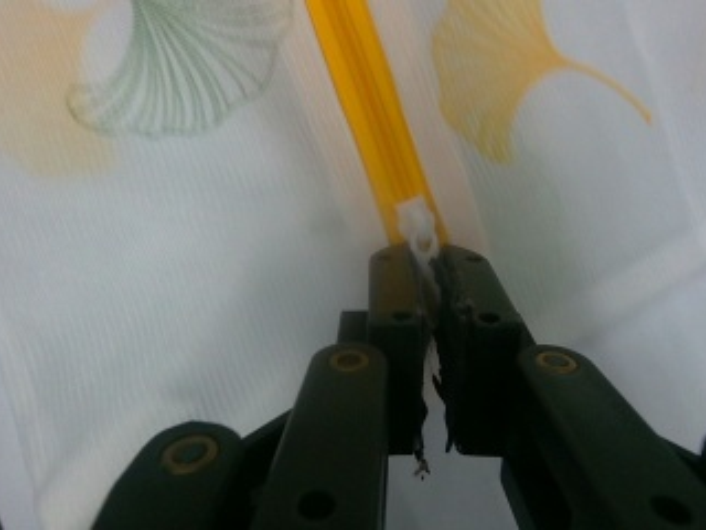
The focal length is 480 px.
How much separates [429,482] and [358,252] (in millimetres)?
62

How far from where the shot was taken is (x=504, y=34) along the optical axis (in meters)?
0.129

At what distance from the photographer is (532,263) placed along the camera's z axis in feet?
0.433

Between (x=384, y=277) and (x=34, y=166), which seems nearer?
(x=384, y=277)

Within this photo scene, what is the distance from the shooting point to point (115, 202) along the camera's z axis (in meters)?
0.121

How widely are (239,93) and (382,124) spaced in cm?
3.8

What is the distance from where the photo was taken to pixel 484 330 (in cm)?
7.4

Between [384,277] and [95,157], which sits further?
[95,157]

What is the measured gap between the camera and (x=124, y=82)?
0.396 ft

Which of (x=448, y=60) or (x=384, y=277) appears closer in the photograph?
(x=384, y=277)

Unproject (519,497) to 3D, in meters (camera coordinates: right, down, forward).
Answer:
(0.025, 0.035, 0.070)

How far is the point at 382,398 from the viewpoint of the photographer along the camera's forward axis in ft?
0.208

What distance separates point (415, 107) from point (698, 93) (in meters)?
0.086

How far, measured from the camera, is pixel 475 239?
0.131 meters

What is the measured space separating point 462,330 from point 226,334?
69 millimetres

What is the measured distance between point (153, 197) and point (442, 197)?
0.241 ft

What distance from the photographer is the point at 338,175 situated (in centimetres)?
12.2

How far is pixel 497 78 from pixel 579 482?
110mm

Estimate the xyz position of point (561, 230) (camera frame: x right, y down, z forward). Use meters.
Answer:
(0.059, -0.010, 0.132)

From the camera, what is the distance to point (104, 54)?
4.73 inches

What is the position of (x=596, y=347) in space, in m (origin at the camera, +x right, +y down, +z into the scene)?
(0.070, 0.024, 0.134)
